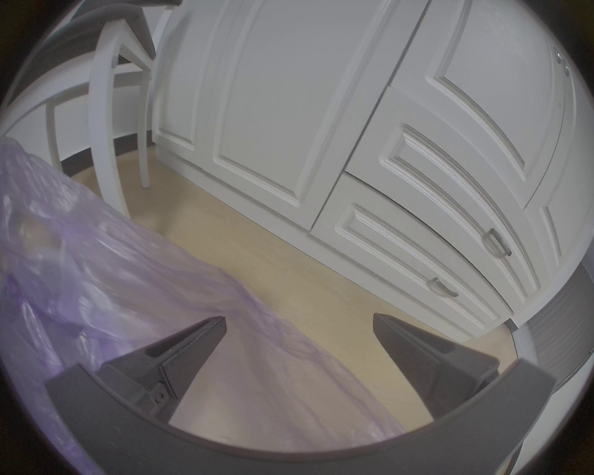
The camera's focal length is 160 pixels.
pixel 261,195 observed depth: 16.5 inches.
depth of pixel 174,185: 19.0 inches.
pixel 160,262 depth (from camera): 11.4 inches.
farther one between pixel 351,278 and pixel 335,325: Pixel 351,278.
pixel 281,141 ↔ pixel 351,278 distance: 16.2 inches.
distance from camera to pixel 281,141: 12.7 inches.
